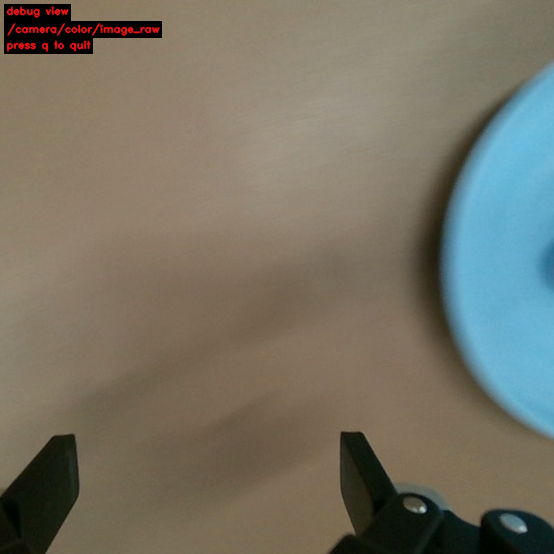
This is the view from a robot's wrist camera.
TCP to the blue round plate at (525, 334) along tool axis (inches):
2.5
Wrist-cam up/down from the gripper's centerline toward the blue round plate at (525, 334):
up
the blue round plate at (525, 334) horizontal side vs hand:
right
